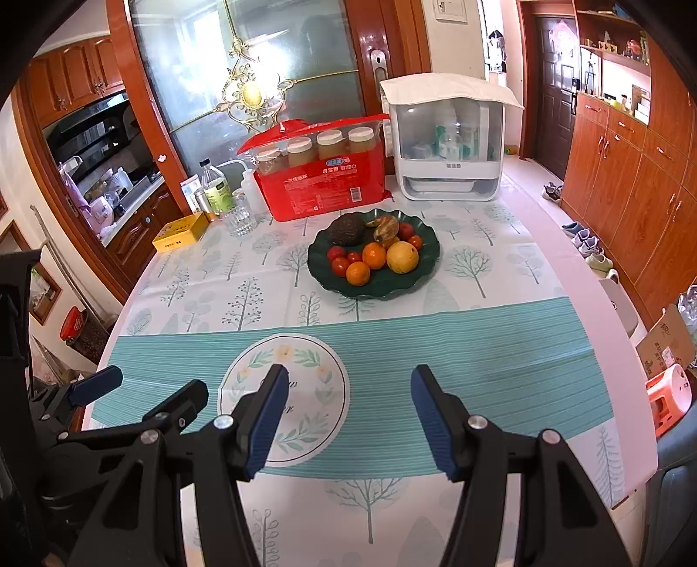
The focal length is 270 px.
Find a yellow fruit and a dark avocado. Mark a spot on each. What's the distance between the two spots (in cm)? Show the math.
Yellow fruit: at (402, 257), depth ~ 42.1 cm
Dark avocado: at (347, 229), depth ~ 48.5 cm
Gap across the image ~ 10.9 cm
Depth gap = 48.5 - 42.1 = 6.4 cm
Straight-line distance = sqrt(gap across the image**2 + depth gap**2) = sqrt(10.9**2 + 6.4**2) = 12.6 cm
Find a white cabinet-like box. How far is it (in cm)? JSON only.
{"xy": [448, 139], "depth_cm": 47.5}
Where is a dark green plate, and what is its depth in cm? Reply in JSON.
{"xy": [415, 275], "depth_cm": 42.5}
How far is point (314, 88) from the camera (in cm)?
55.2
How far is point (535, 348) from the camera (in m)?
0.320
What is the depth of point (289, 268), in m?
0.515
